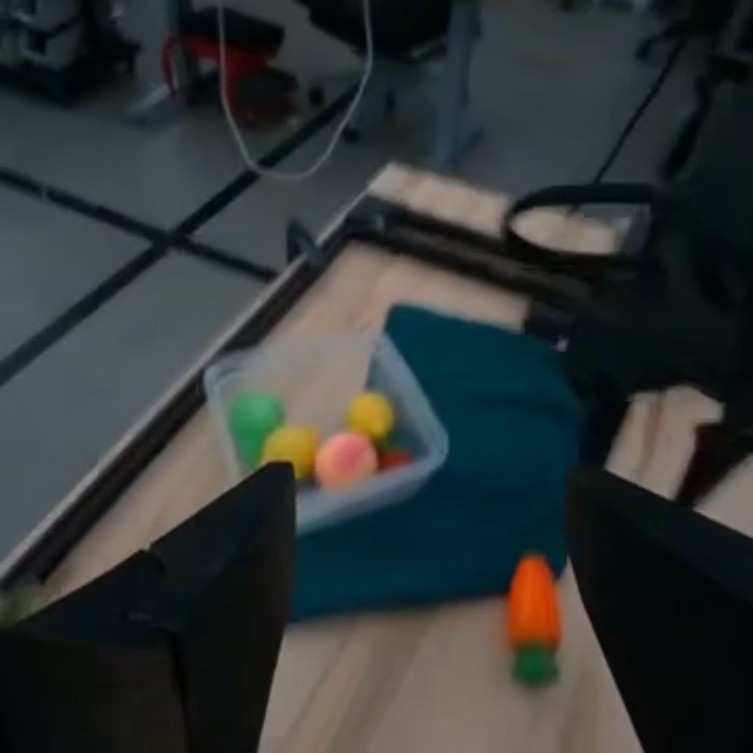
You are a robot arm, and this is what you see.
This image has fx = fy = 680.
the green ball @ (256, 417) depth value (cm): 59
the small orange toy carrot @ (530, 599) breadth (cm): 4
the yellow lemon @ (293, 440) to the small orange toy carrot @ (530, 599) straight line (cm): 23
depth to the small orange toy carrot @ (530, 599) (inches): 19
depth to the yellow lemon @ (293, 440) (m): 0.57
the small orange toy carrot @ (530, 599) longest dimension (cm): 9
